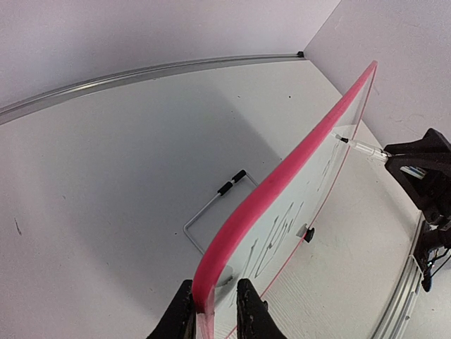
Distance from the fingertips to the whiteboard at pixel (x=248, y=232): 3.8 centimetres.
